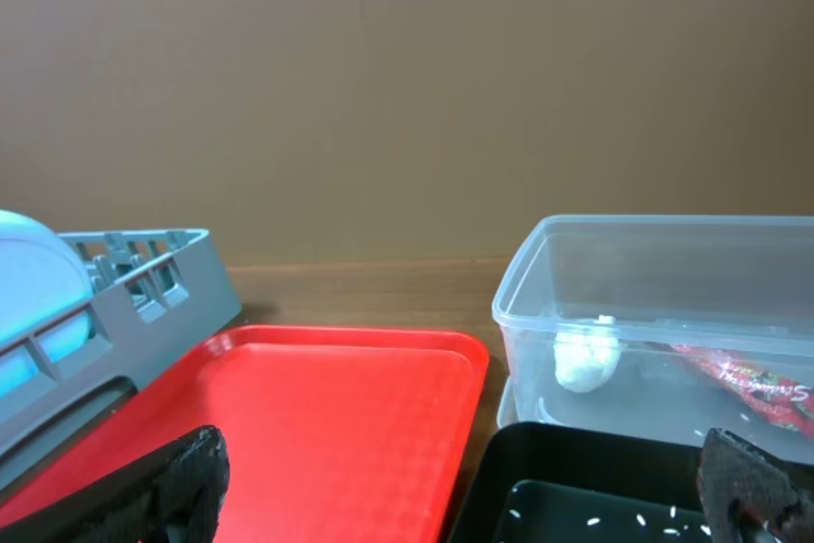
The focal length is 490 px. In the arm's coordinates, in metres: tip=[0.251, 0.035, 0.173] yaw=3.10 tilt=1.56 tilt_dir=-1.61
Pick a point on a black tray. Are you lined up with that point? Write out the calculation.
Black tray: at (563, 477)
Where the gripper would land, going straight down: below the picture
Error right in the picture ≈ 0.042 m
Error up in the picture ≈ 0.147 m
Picture right, in the arm's axes = (cos(yaw), sin(yaw)) = (cos(3.10), sin(3.10)) = (-0.999, 0.042)
Picture up, in the arm's axes = (-sin(yaw), cos(yaw)) = (-0.042, -0.999)
Move = error right × picture right + error up × picture up = 0.042 × (-0.999, 0.042) + 0.147 × (-0.042, -0.999) = (-0.048, -0.145) m
Goal = tip + move = (0.251, 0.035) + (-0.048, -0.145) = (0.203, -0.110) m
Distance to move = √((-0.048)² + (-0.145)²) = 0.153 m
Lined up (within 0.02 m)? 0.153 ≥ 0.02, so no
